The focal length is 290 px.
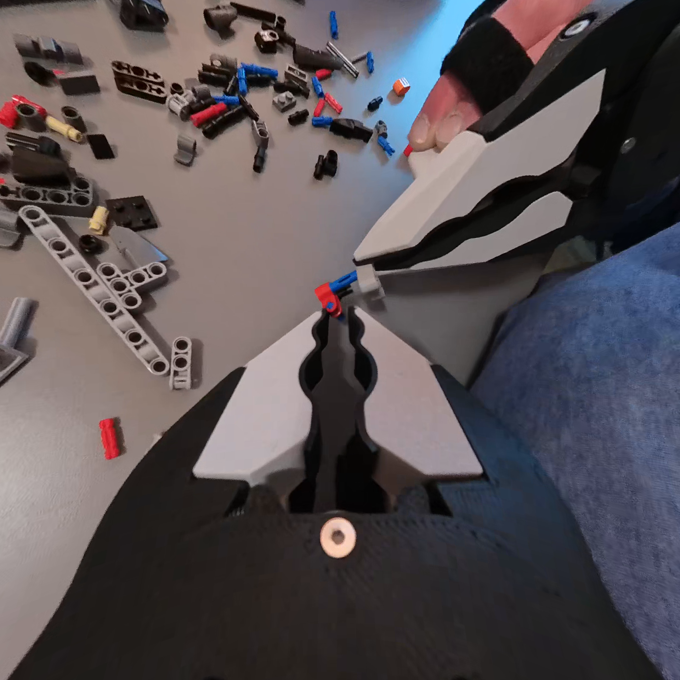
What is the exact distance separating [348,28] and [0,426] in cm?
34.9

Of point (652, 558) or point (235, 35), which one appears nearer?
point (652, 558)

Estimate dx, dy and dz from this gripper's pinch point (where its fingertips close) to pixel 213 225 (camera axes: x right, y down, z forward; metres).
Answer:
(-0.069, -0.046, 0.003)

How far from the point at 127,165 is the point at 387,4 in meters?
0.30

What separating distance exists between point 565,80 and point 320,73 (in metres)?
0.18

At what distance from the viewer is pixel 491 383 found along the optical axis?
165 millimetres

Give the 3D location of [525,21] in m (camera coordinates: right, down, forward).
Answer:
(0.072, -0.124, 0.111)

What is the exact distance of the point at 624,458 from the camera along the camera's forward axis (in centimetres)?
10.2

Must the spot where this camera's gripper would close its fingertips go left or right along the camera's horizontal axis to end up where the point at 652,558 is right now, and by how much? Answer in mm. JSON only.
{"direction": "right", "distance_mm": 96}

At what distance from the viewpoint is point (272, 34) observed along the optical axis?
19.5cm

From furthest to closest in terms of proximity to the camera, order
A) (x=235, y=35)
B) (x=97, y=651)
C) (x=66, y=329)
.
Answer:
(x=235, y=35) → (x=66, y=329) → (x=97, y=651)

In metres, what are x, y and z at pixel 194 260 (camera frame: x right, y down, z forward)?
(-0.074, -0.040, 0.146)

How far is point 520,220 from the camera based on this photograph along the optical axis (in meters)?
0.13

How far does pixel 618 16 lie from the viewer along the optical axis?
0.08 m

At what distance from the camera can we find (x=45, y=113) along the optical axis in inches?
5.24

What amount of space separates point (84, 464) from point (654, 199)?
1.341 ft

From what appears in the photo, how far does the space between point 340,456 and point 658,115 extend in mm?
193

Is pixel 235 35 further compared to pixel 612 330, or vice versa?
pixel 235 35

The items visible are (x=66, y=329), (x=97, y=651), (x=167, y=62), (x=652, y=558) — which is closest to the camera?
(x=97, y=651)

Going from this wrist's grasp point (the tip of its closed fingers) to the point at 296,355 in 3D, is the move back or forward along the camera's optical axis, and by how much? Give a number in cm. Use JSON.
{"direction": "back", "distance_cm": 5.2}

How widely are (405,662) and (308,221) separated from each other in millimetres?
185

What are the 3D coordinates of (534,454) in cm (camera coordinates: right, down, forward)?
(8.2, 4.8, 12.0)

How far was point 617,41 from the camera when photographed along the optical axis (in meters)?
0.09

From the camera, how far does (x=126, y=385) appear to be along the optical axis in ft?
0.40

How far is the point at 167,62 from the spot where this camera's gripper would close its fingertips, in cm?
17.9

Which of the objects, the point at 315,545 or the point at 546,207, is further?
the point at 546,207

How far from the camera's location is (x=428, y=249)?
0.14m
